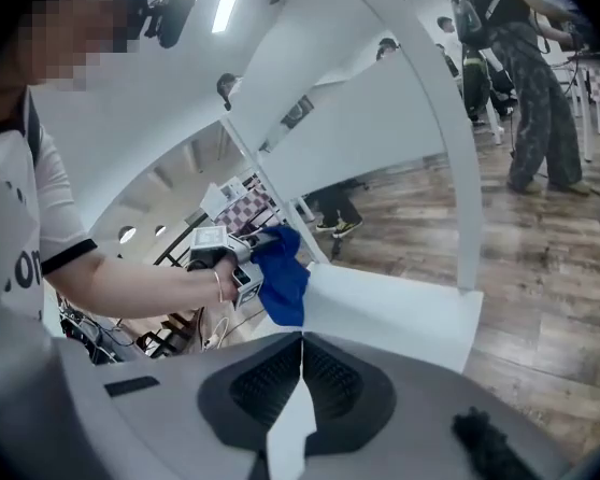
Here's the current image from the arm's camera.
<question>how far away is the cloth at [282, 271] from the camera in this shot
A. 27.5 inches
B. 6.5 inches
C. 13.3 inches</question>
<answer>C. 13.3 inches</answer>
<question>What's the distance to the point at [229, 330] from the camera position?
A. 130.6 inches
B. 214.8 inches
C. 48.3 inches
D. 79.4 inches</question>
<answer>C. 48.3 inches</answer>
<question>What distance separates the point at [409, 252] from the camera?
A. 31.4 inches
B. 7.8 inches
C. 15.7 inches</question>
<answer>A. 31.4 inches</answer>
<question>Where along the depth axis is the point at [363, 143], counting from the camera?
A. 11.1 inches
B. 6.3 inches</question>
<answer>B. 6.3 inches</answer>
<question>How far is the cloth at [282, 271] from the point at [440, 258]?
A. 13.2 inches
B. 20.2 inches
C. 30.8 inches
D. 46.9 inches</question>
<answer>C. 30.8 inches</answer>
